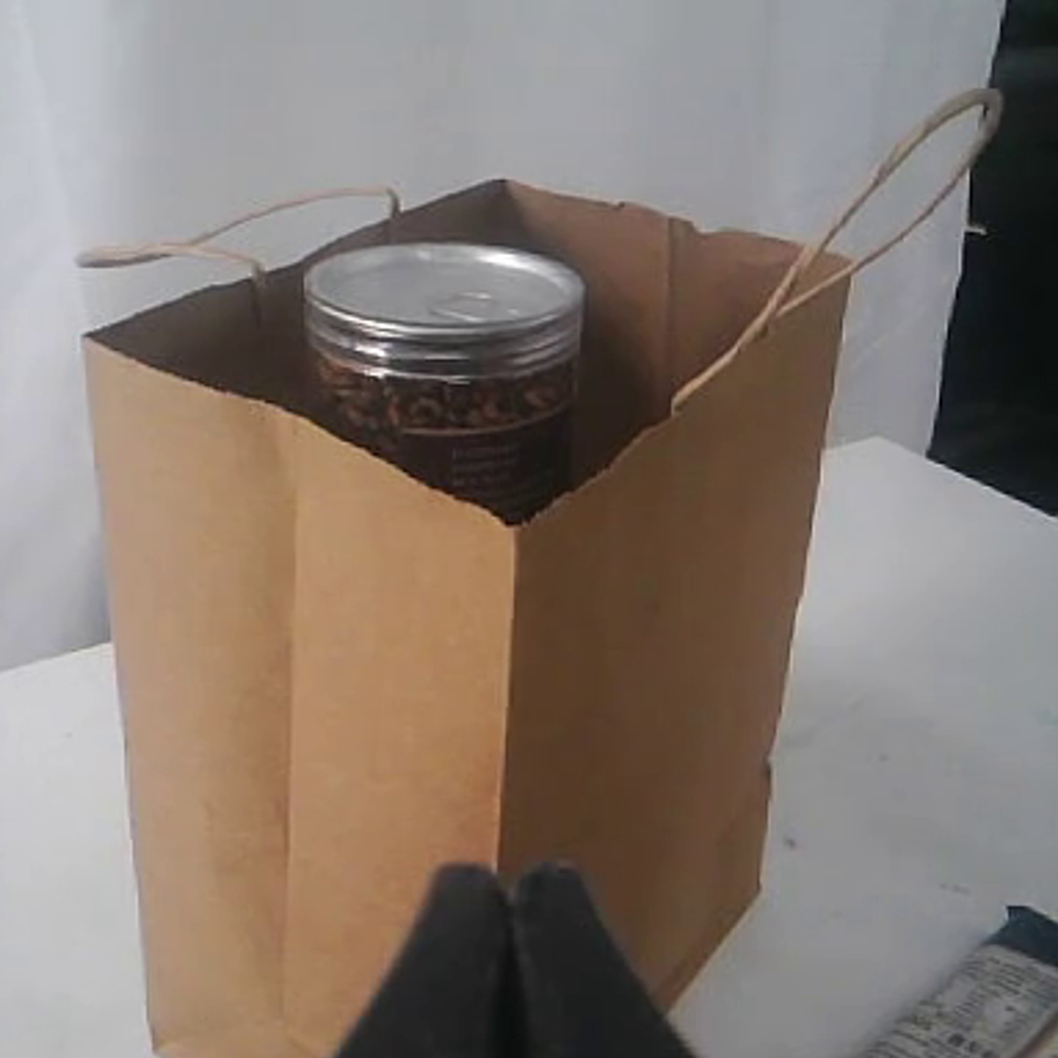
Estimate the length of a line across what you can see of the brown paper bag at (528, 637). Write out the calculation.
True size ≈ 22.6 cm
Opposite edges: (117, 676), (797, 612)
Size in pixels = sqrt((797 - 117)^2 + (676 - 612)^2) = 683 px
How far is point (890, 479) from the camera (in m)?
0.951
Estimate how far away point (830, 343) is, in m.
0.413
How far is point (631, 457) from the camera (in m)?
0.312
